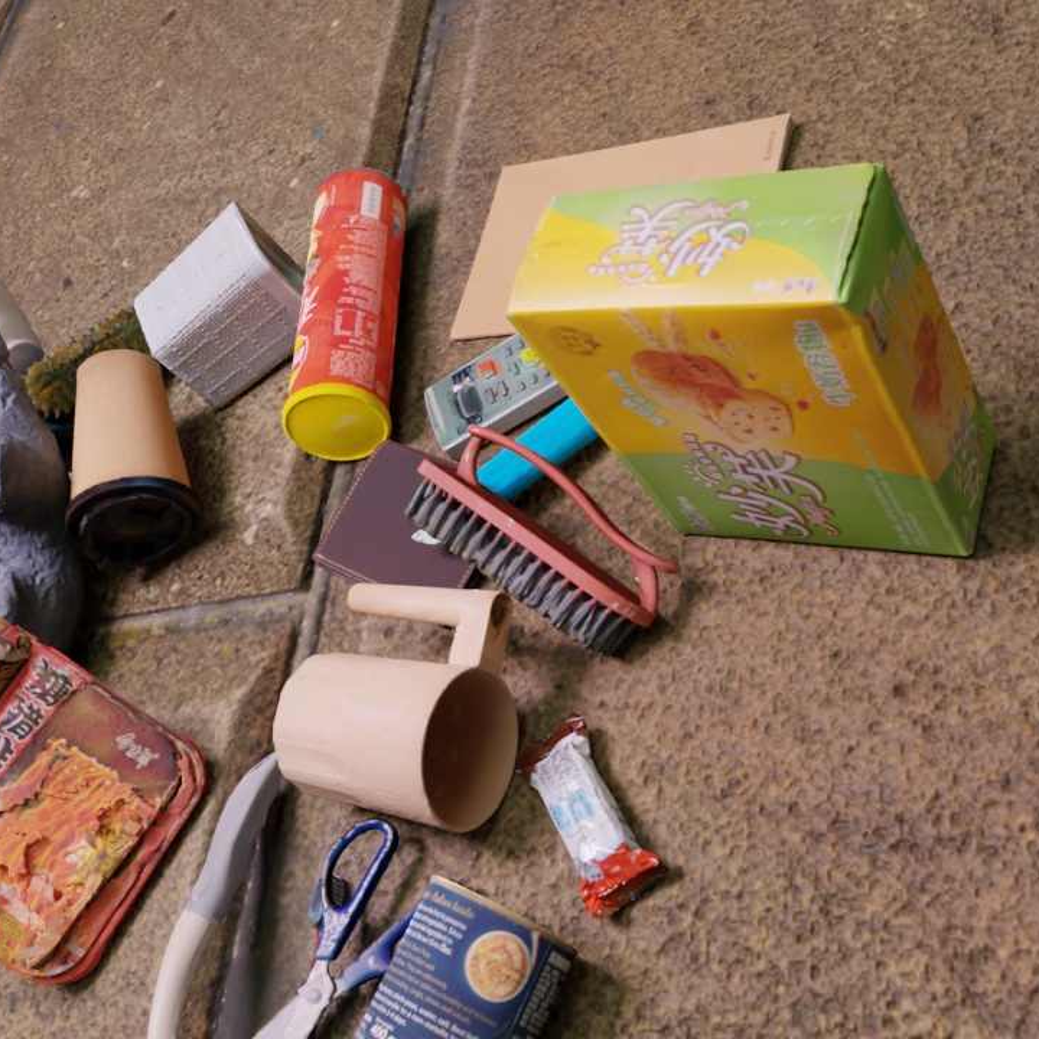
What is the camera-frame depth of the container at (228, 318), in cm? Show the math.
Opposite edges: (166, 369), (284, 250)
Actual span parallel to the image plane ~ 12.4 cm
Span in the image = sqrt((284 - 166)**2 + (369 - 250)**2) = 168 px
Focal length ~ 1320 px
Depth = focal length * actual span / span in the image = 1320 * 12.4 / 168 = 97.4 cm
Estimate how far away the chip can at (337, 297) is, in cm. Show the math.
Opposite edges: (355, 169), (333, 461)
Actual span parallel to the image plane ~ 20.3 cm
Span in the image = sqrt((355 - 333)**2 + (461 - 169)**2) = 293 px
Depth = focal length * actual span / span in the image = 1320 * 20.3 / 293 = 91.5 cm
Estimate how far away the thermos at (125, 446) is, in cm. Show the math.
Opposite edges: (88, 357), (147, 565)
Actual span parallel to the image plane ~ 15.1 cm
Span in the image = sqrt((147 - 88)**2 + (565 - 357)**2) = 216 px
Depth = focal length * actual span / span in the image = 1320 * 15.1 / 216 = 92.3 cm
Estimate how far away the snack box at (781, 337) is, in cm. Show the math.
Opposite edges: (510, 321), (952, 325)
Actual span parallel to the image plane ~ 20.4 cm
Span in the image = sqrt((952 - 510)**2 + (325 - 321)**2) = 442 px
Depth = focal length * actual span / span in the image = 1320 * 20.4 / 442 = 60.9 cm
